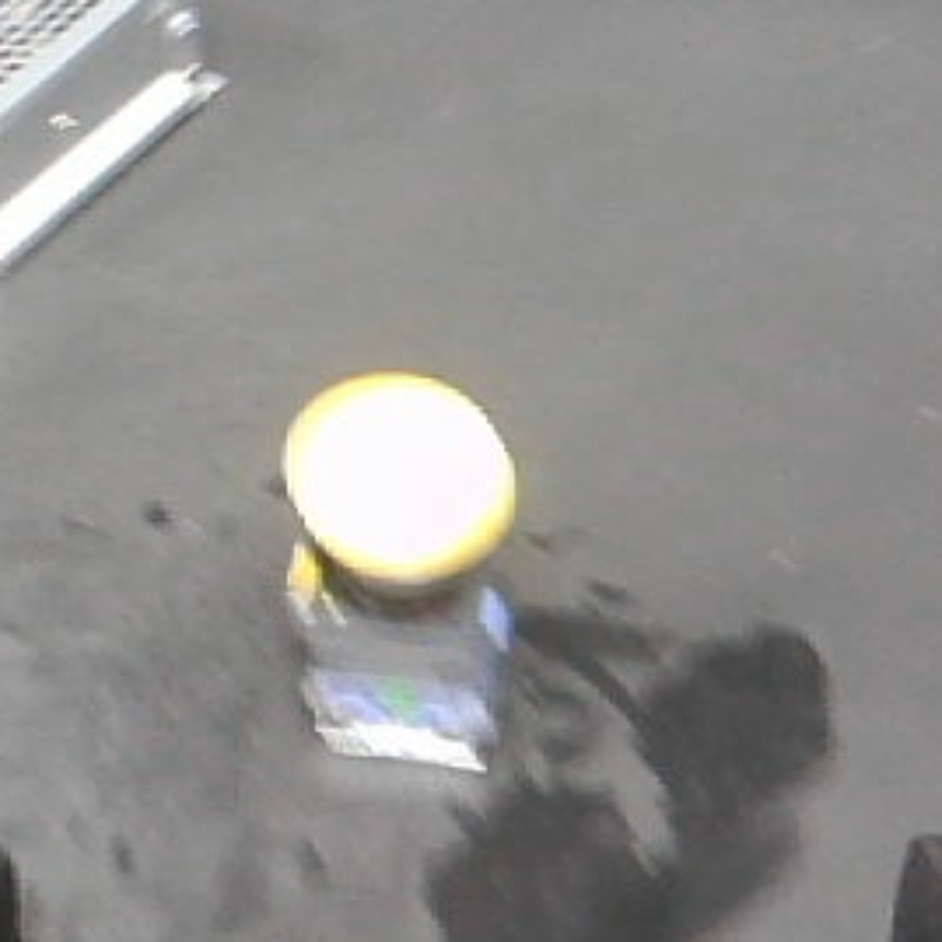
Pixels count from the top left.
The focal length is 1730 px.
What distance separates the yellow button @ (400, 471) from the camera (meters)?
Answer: 0.306
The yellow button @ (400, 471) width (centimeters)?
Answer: 3.9
